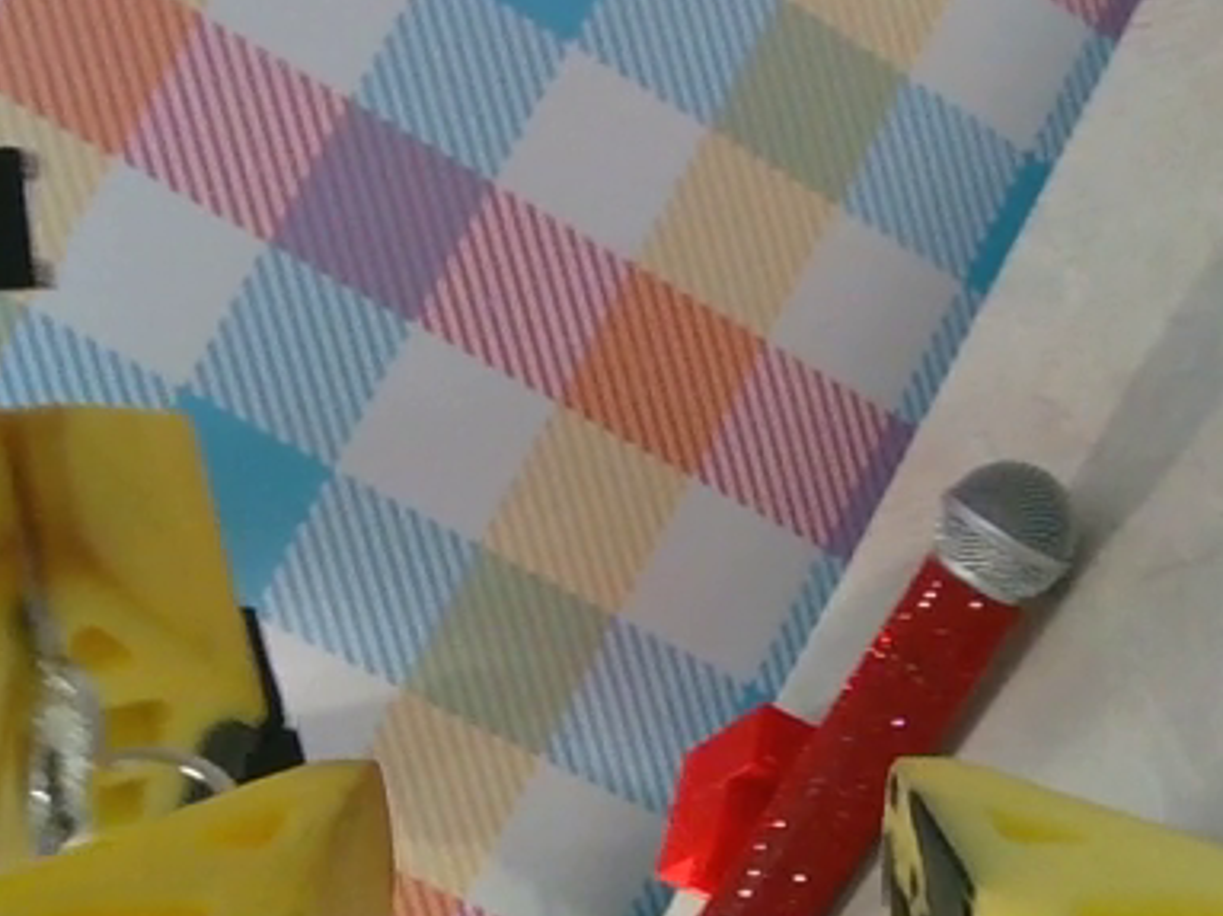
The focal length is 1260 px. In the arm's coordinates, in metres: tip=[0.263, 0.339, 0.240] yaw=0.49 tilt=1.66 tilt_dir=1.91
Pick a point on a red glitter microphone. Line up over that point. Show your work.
Red glitter microphone: at (870, 745)
Spot straight below the gripper: below the picture
Offset right in the picture ≈ -0.136 m
Offset up in the picture ≈ 0.334 m
Picture right, in the arm's axes = (cos(yaw), sin(yaw)) = (cos(0.49), sin(0.49)) = (0.882, 0.471)
Picture up, in the arm's axes = (-sin(yaw), cos(yaw)) = (-0.471, 0.882)
Move = offset right · picture right + offset up · picture up = -0.136 · (0.882, 0.471) + 0.334 · (-0.471, 0.882) = (-0.277, 0.231) m
New position = tip + move = (0.263, 0.339) + (-0.277, 0.231) = (-0.014, 0.570) m
Distance to move = √((-0.277)² + 0.231²) = 0.361 m
Lined up before moving (within 0.02 m)? 0.361 ≥ 0.02, so no
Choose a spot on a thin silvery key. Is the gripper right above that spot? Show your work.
Thin silvery key: at (62, 738)
Spot straight below the gripper: below the picture
Offset right in the picture ≈ -0.027 m
Offset up in the picture ≈ 0.015 m
Picture right, in the arm's axes = (cos(yaw), sin(yaw)) = (cos(0.49), sin(0.49)) = (0.882, 0.471)
Picture up, in the arm's axes = (-sin(yaw), cos(yaw)) = (-0.471, 0.882)
Move = offset right · picture right + offset up · picture up = -0.027 · (0.882, 0.471) + 0.015 · (-0.471, 0.882) = (-0.031, 0.001) m
New position = tip + move = (0.263, 0.339) + (-0.031, 0.001) = (0.232, 0.340) m
Distance to move = √((-0.031)² + 0.001²) = 0.031 m
Lined up (within 0.02 m)? 0.031 ≥ 0.02, so no
